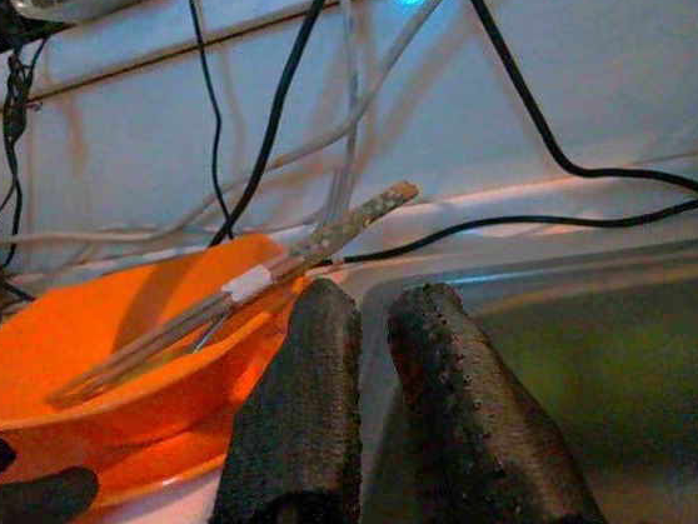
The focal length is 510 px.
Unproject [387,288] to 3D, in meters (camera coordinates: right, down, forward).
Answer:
(0.026, 0.019, 0.352)

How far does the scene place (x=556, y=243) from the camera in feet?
1.171

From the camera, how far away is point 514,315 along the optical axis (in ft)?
0.997

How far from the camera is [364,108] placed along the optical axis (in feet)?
1.108

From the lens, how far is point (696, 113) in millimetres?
328

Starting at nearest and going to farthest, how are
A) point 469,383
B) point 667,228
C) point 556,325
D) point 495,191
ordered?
point 469,383, point 556,325, point 667,228, point 495,191

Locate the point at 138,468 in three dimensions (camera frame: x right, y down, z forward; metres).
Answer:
(-0.095, 0.093, 0.223)

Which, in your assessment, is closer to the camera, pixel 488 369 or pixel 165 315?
pixel 488 369

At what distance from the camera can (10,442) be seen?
0.225 meters

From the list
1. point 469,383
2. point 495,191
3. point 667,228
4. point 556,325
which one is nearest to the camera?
point 469,383

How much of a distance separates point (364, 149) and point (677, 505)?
1.037ft

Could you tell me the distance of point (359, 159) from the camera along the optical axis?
1.287 feet

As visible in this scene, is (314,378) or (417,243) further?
(417,243)

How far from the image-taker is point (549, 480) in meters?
0.057

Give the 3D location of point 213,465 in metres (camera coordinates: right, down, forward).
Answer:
(-0.059, 0.088, 0.215)

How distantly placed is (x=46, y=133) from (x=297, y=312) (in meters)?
0.453

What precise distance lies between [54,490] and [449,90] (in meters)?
0.321

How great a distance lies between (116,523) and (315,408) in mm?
191

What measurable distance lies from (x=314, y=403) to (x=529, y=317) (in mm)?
264

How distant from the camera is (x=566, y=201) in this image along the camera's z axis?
365 millimetres

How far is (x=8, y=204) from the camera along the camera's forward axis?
48.8 cm

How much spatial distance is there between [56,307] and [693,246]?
396 millimetres

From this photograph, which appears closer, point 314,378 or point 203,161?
point 314,378
